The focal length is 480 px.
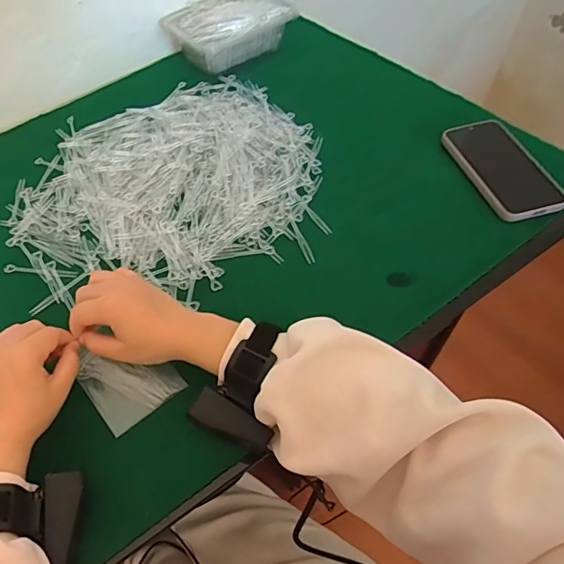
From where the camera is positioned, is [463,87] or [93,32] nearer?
[93,32]

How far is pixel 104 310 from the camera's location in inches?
15.87

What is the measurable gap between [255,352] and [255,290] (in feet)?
0.440

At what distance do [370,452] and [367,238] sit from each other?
0.874 feet

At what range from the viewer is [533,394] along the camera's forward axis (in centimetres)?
125.8

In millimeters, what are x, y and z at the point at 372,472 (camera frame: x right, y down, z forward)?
(67, 143, 360)

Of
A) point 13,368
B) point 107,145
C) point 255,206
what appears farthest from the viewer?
point 107,145

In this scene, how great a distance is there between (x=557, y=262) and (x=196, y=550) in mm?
1316

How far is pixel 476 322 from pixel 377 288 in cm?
86.7

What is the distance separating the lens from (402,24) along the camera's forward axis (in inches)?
47.90

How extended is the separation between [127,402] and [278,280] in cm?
20.8

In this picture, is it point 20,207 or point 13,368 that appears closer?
point 13,368

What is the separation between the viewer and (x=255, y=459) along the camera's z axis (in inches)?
15.78

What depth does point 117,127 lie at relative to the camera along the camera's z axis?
67.2cm

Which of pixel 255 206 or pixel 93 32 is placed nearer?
pixel 255 206

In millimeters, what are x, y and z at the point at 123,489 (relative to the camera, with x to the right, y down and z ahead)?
(-135, 177, 380)

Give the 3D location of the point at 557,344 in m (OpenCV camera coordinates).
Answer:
(0.811, 0.194, 1.550)

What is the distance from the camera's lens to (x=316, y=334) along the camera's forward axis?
402mm

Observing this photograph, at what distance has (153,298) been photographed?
16.80 inches

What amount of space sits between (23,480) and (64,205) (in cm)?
35.1

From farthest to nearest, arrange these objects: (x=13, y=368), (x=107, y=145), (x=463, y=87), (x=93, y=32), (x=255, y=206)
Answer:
(x=463, y=87), (x=93, y=32), (x=107, y=145), (x=255, y=206), (x=13, y=368)

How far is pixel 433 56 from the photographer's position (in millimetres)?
1373

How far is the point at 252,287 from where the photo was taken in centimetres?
52.1
